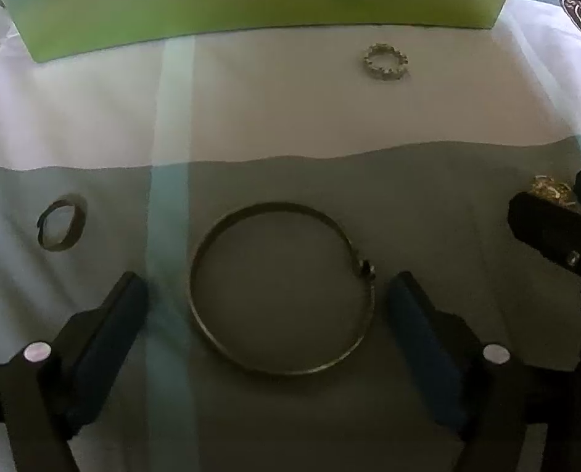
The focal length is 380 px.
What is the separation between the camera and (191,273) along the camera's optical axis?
0.395 ft

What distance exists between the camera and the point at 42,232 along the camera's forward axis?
0.122 meters

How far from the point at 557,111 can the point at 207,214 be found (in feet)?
0.623

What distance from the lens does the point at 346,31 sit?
0.173 meters

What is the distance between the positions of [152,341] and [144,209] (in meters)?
0.047

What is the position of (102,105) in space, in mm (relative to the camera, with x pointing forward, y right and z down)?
(146, -83, -56)

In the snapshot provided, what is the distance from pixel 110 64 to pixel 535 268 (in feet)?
0.693

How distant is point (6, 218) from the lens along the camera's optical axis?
12.1cm

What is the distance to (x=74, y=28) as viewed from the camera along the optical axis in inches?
5.60

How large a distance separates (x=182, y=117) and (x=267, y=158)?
0.134ft

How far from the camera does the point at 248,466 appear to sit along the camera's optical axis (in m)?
0.099

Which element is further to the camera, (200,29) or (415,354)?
(200,29)

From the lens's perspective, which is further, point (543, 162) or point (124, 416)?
point (543, 162)

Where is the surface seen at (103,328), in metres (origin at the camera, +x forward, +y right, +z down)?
(0.083, -0.045, 0.024)

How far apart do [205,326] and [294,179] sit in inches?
2.42

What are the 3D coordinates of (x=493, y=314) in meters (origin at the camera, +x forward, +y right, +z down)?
(0.122, 0.073, 0.031)

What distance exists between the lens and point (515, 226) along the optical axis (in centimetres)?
12.3

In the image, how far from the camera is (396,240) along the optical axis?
0.131m

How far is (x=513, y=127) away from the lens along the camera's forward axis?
0.512ft

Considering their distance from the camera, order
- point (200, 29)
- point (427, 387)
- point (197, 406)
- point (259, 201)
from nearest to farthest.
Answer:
point (427, 387) < point (197, 406) < point (259, 201) < point (200, 29)

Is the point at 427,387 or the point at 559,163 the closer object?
the point at 427,387

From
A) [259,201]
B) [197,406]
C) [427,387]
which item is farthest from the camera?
[259,201]

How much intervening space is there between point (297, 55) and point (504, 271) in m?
0.131
